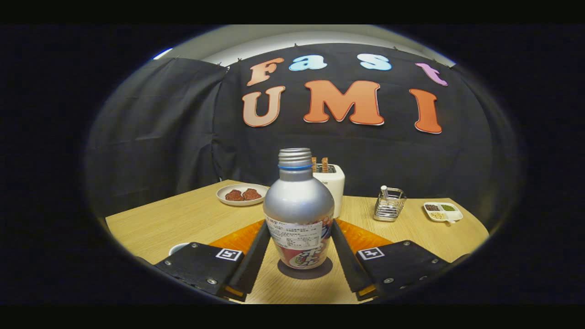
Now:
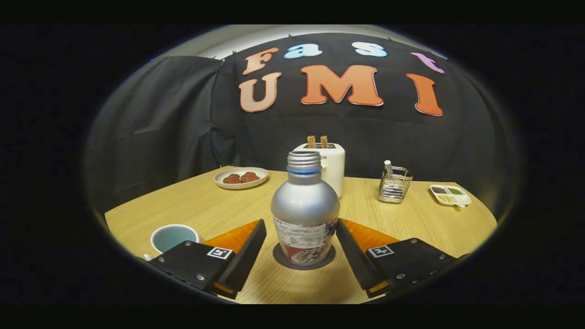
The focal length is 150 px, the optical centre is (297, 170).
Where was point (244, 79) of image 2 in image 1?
[248, 91]
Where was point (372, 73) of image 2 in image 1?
[375, 90]
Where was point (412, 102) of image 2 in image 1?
[412, 120]
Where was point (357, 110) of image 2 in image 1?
[358, 129]
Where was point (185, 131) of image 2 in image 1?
[187, 141]
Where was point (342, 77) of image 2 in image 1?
[345, 94]
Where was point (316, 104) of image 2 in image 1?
[318, 123]
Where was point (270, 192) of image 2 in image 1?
hidden
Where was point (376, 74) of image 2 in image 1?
[379, 91]
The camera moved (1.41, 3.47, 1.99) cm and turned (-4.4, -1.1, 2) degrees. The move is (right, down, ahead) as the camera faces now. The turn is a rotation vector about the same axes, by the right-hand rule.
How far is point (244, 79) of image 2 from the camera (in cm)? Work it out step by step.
In image 1: (248, 91)
Lens distortion: too large to triangulate
Estimated depth ≈ 68.5 cm
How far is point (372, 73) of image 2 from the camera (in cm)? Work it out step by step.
In image 1: (375, 90)
Lens distortion: too large to triangulate
Estimated depth ≈ 45.6 cm
